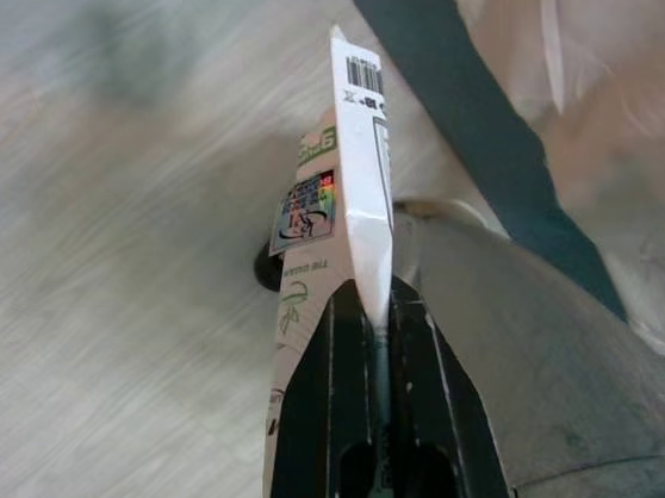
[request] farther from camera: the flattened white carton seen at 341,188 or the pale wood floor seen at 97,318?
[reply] the pale wood floor
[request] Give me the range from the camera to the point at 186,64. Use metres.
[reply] 0.591 m
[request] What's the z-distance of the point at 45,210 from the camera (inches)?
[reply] 22.8 in
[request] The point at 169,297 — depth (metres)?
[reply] 0.606 m
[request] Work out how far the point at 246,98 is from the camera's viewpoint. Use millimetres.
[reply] 605 mm
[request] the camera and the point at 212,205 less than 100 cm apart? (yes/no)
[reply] yes
